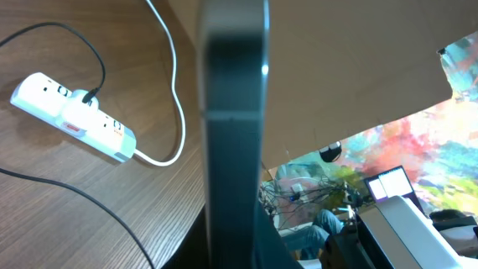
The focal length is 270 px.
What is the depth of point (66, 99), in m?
0.418
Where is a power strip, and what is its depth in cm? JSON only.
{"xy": [42, 97], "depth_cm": 40.0}
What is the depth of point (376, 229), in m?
0.123
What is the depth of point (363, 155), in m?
2.411
